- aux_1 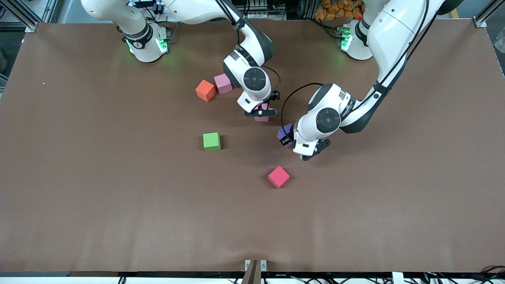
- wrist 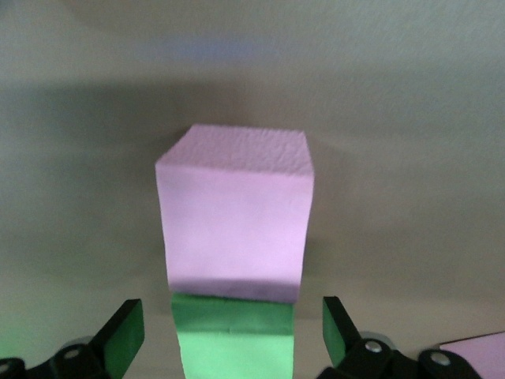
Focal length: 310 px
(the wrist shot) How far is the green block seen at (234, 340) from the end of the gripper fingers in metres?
Around 0.022 metres

